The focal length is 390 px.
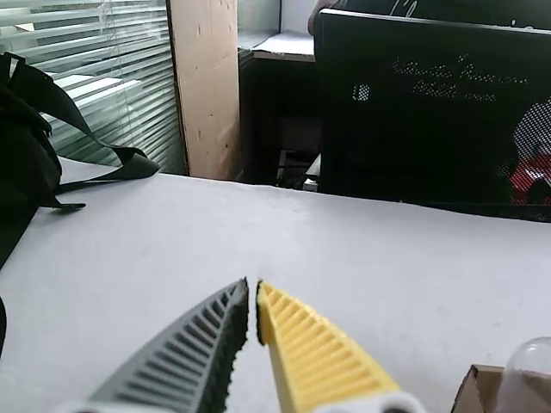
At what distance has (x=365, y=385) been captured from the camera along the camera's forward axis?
0.087 meters

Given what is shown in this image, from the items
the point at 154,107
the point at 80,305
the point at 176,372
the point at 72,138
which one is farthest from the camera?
the point at 154,107

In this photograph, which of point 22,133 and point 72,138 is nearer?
point 22,133

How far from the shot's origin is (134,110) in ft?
2.858

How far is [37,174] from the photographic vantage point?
411mm

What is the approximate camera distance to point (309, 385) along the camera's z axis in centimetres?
8.9

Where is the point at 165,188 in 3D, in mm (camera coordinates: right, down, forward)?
(-141, -24, 498)

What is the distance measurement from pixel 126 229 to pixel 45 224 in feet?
0.290

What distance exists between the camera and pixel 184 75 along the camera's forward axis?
1.013 meters

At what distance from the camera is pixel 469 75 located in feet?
1.596

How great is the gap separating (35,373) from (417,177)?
0.544 metres

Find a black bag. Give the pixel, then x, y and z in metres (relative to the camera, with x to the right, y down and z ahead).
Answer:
[25, 147], at (-0.265, -0.064, 0.412)

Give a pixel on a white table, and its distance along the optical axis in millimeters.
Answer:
(172, 231), 417 millimeters

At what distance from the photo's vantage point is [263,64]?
1716 mm

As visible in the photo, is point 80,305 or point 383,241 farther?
point 383,241

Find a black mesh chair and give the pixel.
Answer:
(430, 103)

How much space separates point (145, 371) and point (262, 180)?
184.2 centimetres

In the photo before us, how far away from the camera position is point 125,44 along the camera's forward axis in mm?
806

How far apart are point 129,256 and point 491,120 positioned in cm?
48.5

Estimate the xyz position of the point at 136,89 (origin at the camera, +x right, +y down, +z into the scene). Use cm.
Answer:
(-30.9, -26.2, 86.5)

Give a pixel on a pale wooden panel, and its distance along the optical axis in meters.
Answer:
[203, 85], 1.136 meters
